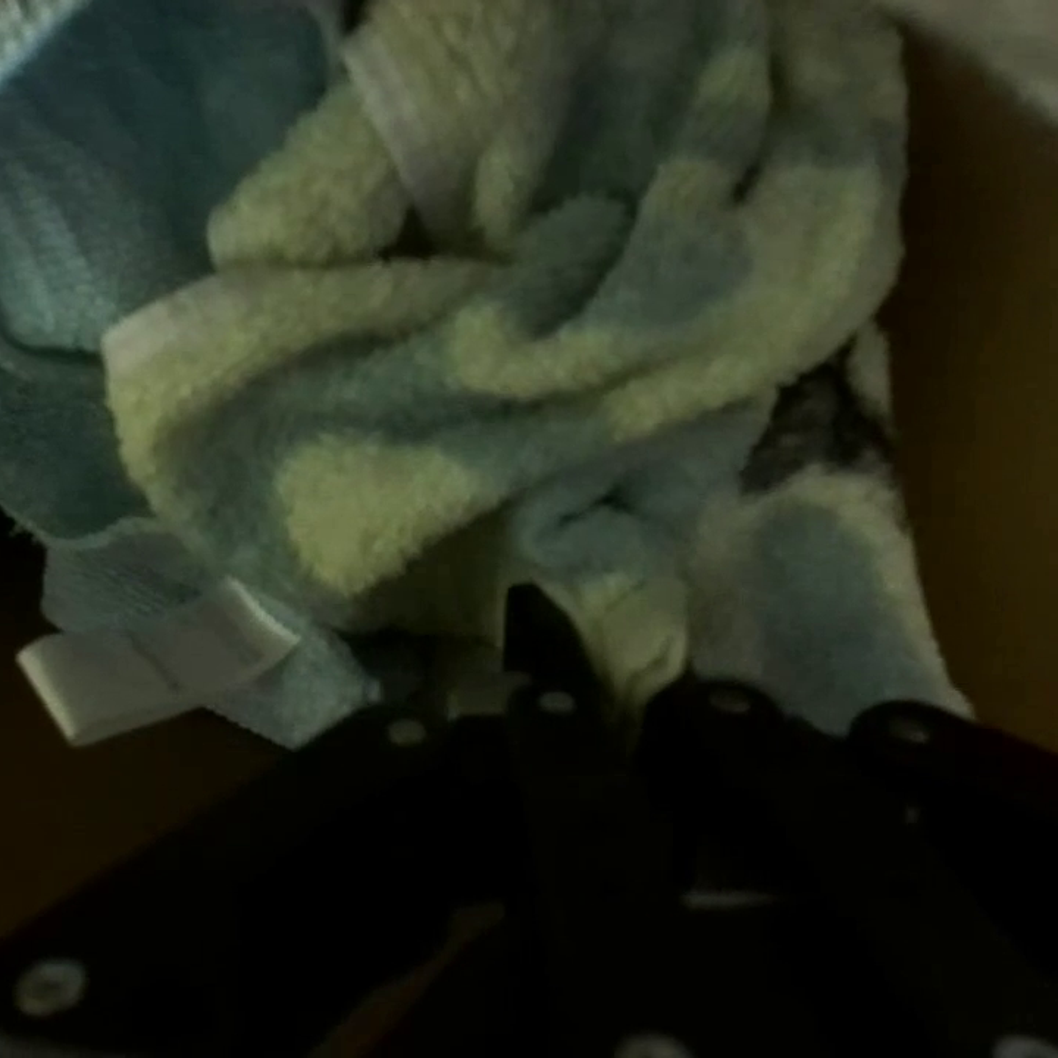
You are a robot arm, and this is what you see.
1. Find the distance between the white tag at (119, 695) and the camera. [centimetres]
16.1 centimetres
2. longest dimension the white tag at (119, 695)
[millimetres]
37 millimetres
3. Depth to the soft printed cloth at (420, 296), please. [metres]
0.133 metres
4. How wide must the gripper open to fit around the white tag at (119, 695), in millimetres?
15 millimetres
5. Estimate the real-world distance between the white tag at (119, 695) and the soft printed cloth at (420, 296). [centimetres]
7.5 centimetres
